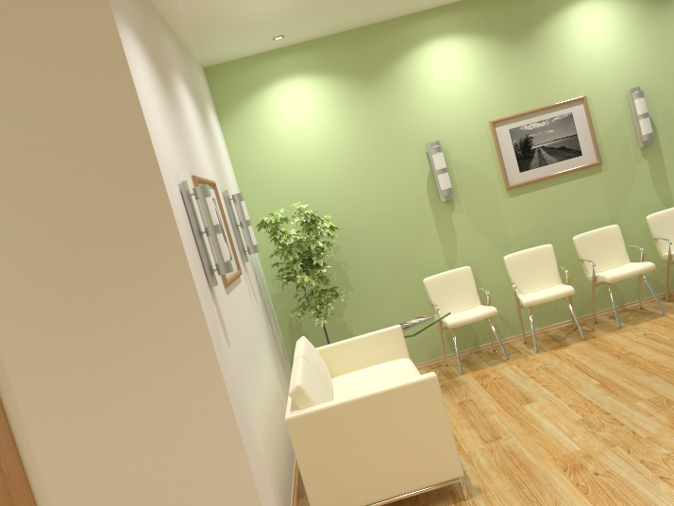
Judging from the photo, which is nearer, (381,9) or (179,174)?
(179,174)

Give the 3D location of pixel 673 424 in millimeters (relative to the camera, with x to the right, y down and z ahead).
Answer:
(2008, 1021, 4837)

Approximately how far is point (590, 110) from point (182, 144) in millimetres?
4677

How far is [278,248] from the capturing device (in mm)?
7393

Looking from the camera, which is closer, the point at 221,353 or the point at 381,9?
the point at 221,353

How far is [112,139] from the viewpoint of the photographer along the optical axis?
13.3ft

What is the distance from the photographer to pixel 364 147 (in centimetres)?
816

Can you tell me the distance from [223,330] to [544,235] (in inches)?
181

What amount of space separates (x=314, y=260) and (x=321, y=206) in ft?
2.87

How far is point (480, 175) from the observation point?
26.9 ft

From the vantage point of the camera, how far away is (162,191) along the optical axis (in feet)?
13.3

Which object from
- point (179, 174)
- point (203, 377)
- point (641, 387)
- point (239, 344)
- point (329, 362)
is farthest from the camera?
point (329, 362)

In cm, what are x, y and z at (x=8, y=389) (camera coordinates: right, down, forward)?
(-157, 66, 410)

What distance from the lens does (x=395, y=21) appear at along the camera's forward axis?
811 cm

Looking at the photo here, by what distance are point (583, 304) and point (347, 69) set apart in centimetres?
330

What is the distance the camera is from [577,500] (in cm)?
419

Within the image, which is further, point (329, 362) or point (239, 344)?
point (329, 362)

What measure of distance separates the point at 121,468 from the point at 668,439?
9.81ft

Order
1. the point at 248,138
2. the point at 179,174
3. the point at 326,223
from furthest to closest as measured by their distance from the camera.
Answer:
the point at 248,138
the point at 326,223
the point at 179,174

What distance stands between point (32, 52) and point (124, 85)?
433mm

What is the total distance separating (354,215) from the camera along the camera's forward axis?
26.9 ft

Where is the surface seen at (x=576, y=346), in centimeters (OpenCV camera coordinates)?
(214, 84, 735)

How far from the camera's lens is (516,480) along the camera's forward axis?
184 inches
